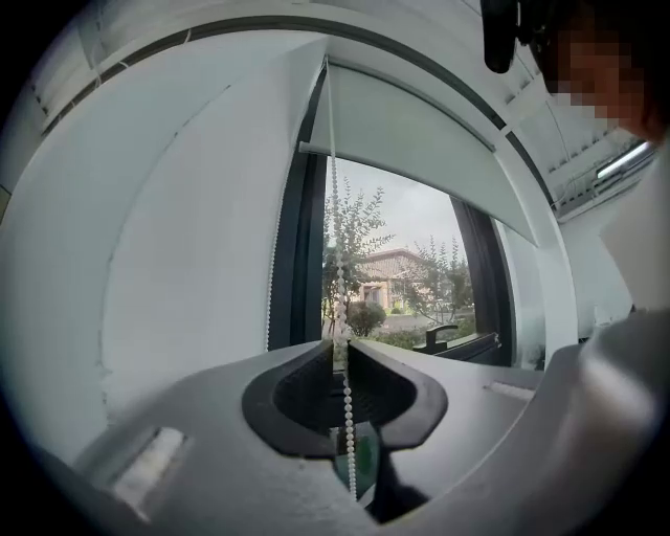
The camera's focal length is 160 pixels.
camera depth of the point at x=304, y=298 ... 28.1 cm
sensor-to-point at x=450, y=345 distance ... 36.3 cm
dist the point at x=271, y=329 to the point at x=473, y=237 ... 74.3 cm
nearer item, the point at x=473, y=237 vs the point at x=442, y=344 ... the point at x=442, y=344
depth reading for the point at x=429, y=351 ... 34.8 cm
the point at x=410, y=338 depth (from camera) ... 37.7 cm
